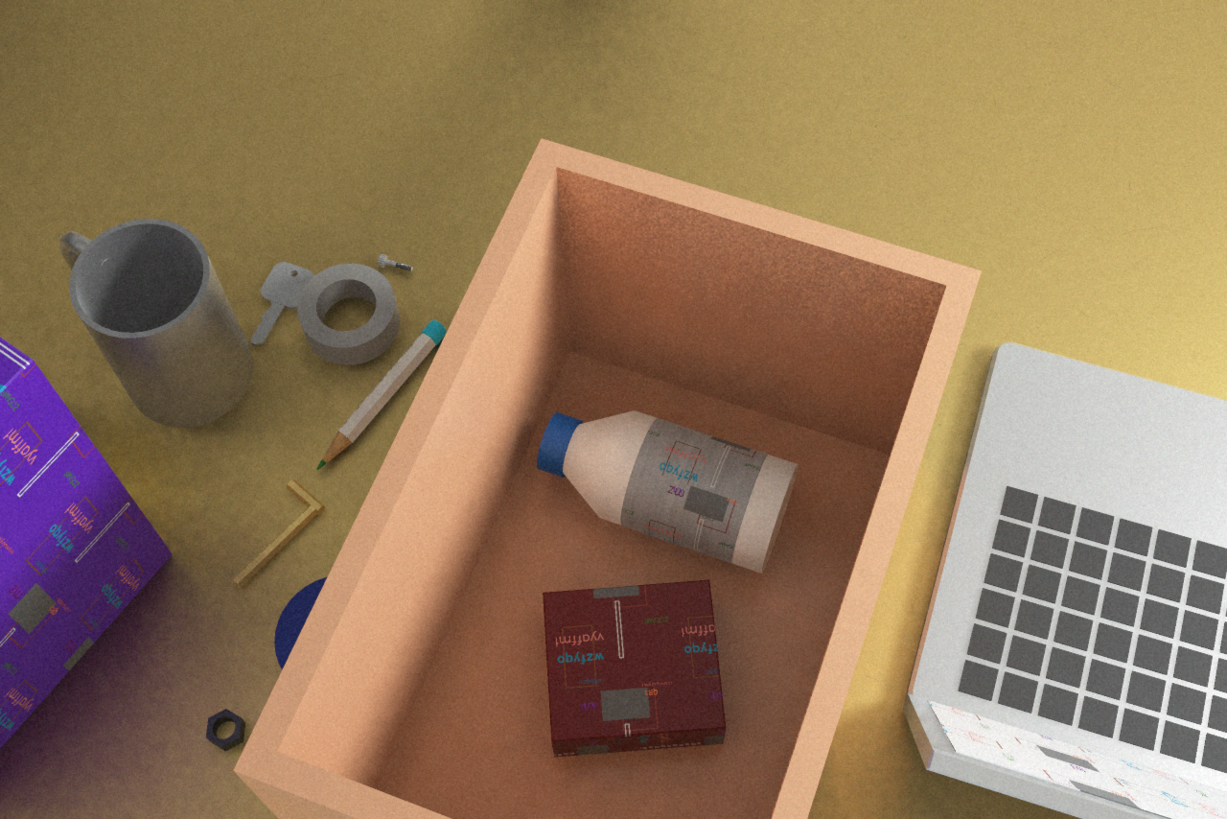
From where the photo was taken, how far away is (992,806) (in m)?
0.728

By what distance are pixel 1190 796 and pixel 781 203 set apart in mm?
390

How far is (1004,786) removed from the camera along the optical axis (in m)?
0.550

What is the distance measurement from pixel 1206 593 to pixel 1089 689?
79mm

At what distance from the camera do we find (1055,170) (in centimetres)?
88.8

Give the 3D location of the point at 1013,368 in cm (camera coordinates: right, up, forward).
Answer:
(20.9, 2.1, 81.8)

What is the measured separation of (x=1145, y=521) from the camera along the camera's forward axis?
0.778 meters

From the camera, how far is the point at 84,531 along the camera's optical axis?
70.7cm

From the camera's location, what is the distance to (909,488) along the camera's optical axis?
2.020 ft

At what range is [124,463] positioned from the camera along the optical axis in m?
0.814

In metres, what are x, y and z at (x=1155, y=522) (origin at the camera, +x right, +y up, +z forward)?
(0.269, -0.056, 0.778)

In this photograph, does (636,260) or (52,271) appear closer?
(636,260)

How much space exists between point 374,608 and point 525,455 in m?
0.192

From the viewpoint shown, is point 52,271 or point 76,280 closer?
point 76,280

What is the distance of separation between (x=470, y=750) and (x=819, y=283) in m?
0.273

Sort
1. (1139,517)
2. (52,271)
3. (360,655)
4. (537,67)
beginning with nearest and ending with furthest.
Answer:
(360,655), (1139,517), (52,271), (537,67)

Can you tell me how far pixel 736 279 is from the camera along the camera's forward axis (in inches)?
28.10
